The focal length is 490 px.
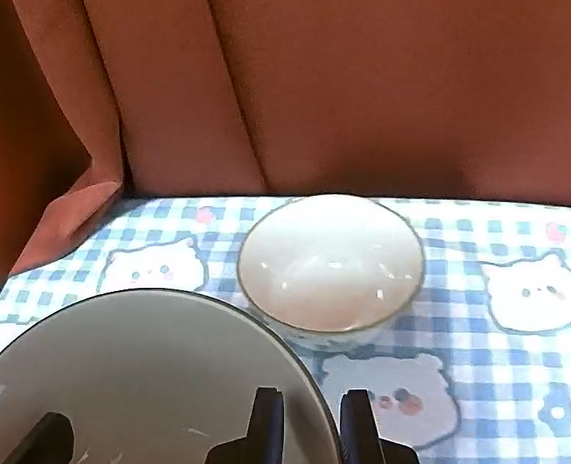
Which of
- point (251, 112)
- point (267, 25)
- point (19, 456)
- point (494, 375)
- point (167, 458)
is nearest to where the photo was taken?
point (19, 456)

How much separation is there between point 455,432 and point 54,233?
1.285 ft

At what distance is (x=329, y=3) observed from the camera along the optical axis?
1.077ft

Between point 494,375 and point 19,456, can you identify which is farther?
point 494,375

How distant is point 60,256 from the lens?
446mm

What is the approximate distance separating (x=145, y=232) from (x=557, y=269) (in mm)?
386

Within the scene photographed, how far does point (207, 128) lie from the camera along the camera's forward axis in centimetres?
41.5

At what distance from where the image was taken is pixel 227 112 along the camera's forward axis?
40.2cm

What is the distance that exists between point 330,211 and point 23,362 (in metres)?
0.262

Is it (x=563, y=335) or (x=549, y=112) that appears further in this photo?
(x=549, y=112)

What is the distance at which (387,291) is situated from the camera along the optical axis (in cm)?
34.0

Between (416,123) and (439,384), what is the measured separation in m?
0.217

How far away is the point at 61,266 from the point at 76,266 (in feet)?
0.056

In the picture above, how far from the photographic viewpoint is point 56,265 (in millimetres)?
443

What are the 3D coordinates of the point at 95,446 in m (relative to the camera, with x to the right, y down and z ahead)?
(-0.064, 0.070, 0.142)

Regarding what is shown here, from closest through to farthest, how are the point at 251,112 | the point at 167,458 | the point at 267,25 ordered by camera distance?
the point at 167,458 → the point at 267,25 → the point at 251,112

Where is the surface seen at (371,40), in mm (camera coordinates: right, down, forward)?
(64, -148, 347)

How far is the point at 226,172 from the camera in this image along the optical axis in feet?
1.499

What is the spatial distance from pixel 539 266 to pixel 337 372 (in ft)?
0.672

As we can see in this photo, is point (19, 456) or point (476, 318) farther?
point (476, 318)

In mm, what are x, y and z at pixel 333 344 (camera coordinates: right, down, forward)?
(29, 69, 294)

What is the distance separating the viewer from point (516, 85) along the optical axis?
0.353 m

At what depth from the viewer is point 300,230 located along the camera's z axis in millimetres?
361
